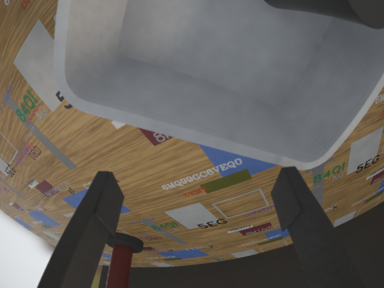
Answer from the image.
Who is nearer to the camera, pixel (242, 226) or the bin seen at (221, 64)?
That's the bin seen at (221, 64).
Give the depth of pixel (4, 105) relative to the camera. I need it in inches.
6 inches, roughly.
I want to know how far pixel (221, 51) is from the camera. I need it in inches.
I'd estimate 5 inches.
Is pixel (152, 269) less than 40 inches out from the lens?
yes
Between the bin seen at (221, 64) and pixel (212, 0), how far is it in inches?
It's about 2 inches.
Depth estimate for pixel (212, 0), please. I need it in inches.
Roughly 4 inches.
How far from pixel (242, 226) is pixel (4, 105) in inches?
Best guess: 17 inches.
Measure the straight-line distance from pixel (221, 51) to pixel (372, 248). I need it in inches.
It comes to 25 inches.
